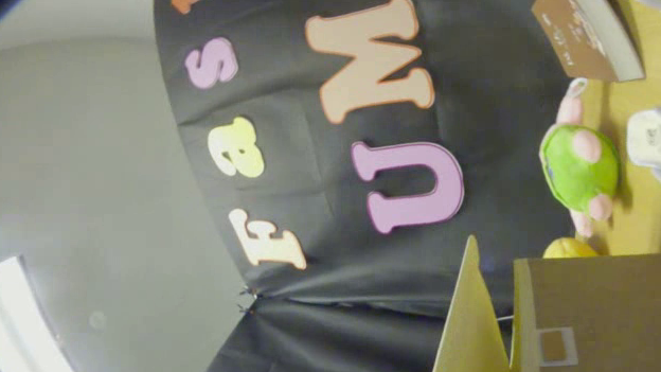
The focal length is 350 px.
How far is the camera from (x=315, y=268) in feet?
4.60

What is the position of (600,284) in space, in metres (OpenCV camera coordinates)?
(0.210, 0.079, 0.202)

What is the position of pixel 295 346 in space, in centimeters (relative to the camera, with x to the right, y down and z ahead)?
(-16.4, 70.0, 123.1)

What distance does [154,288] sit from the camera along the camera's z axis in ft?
4.54

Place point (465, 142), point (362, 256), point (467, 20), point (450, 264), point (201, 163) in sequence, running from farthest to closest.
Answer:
1. point (201, 163)
2. point (362, 256)
3. point (450, 264)
4. point (465, 142)
5. point (467, 20)

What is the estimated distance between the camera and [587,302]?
0.617ft

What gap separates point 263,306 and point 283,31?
1.36m

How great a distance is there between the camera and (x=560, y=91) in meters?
0.70

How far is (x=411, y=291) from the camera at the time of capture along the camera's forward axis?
1.19 m

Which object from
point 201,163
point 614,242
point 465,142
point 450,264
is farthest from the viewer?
point 201,163

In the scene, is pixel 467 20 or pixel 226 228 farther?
pixel 226 228

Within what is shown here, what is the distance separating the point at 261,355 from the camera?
1247 mm

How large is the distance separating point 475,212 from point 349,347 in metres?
0.71

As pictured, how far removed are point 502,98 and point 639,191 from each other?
1.763 ft

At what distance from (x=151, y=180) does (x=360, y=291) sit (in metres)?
1.07

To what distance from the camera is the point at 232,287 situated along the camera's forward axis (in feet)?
5.74

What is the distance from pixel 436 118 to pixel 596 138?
567mm

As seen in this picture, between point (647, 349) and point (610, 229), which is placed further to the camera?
point (610, 229)

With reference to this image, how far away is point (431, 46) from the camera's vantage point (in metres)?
0.82

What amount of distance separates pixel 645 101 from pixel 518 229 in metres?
0.70

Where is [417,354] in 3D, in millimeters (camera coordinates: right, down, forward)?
(266, 624, 978)

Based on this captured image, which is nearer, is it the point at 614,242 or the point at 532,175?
the point at 614,242

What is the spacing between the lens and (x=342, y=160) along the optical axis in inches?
43.47
